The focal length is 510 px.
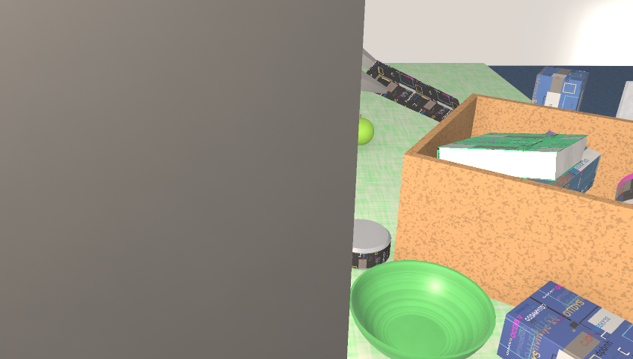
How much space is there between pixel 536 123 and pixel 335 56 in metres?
0.692

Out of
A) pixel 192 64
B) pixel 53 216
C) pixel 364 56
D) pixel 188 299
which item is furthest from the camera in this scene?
pixel 364 56

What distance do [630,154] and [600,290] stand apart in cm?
29.4

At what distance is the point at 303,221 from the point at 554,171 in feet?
1.408

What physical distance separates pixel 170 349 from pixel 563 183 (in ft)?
1.932

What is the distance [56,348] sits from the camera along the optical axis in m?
0.283

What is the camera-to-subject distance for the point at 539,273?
1.987 feet

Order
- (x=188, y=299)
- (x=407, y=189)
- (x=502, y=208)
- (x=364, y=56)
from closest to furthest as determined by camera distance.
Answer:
(x=188, y=299) → (x=502, y=208) → (x=407, y=189) → (x=364, y=56)

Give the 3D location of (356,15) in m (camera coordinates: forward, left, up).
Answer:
(0.217, -0.017, 0.070)

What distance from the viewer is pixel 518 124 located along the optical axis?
836mm

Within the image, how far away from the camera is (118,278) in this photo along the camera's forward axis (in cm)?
26.6

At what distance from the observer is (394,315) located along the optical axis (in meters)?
0.617

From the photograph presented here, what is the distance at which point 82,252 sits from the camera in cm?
25.7

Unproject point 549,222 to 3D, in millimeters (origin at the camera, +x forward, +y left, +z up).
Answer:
(575, -265, -49)

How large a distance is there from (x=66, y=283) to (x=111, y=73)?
11.8cm

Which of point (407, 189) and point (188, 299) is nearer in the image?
point (188, 299)

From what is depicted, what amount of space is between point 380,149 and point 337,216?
2.709 ft

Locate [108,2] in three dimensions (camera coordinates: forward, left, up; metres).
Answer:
(0.205, 0.084, 0.071)

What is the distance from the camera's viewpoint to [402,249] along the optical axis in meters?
0.700

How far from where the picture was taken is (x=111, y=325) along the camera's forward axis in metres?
0.280

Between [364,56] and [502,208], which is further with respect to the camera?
[364,56]

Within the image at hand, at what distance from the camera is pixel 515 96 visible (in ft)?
4.619
